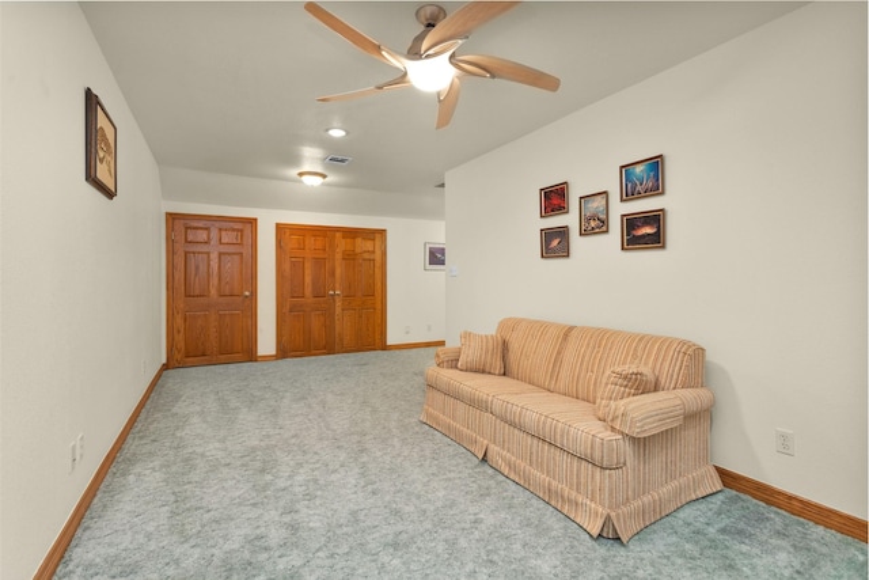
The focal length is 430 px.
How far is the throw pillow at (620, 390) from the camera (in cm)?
217.6
